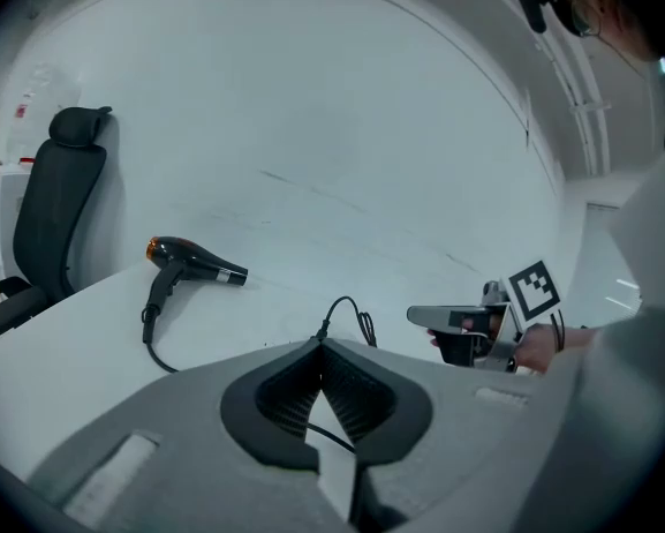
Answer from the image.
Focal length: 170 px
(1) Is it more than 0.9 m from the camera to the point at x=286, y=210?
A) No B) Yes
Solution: A
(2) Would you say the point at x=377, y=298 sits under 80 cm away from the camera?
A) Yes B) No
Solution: A
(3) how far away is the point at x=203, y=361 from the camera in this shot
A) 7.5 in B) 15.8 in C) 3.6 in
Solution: A
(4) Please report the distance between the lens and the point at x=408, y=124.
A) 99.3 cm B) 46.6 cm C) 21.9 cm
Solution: B
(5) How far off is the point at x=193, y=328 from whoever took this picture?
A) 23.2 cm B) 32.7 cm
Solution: A
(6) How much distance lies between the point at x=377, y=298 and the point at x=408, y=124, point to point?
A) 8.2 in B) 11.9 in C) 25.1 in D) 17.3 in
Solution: C
